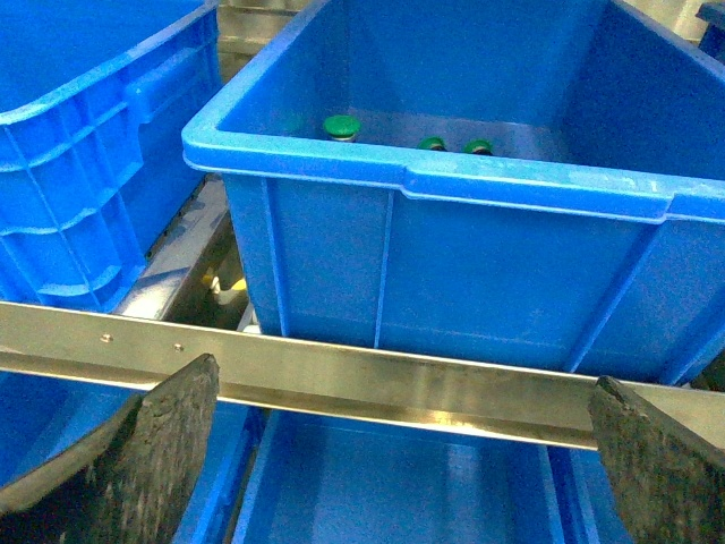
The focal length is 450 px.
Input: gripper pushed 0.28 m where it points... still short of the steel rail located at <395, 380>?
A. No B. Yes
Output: A. No
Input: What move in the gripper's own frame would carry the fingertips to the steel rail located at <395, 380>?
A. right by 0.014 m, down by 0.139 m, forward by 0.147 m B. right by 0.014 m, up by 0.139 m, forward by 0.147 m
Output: A. right by 0.014 m, down by 0.139 m, forward by 0.147 m
